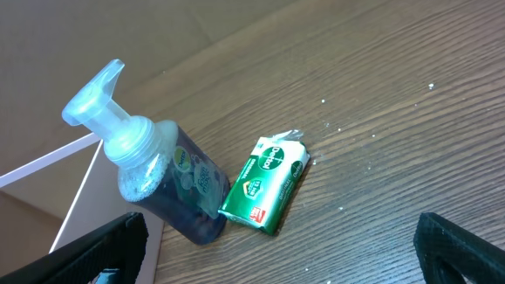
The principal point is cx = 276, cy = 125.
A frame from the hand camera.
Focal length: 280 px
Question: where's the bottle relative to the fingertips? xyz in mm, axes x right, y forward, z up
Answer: (-82, 130, -10)

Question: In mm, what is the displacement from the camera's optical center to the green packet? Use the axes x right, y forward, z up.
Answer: (-16, 249, -63)

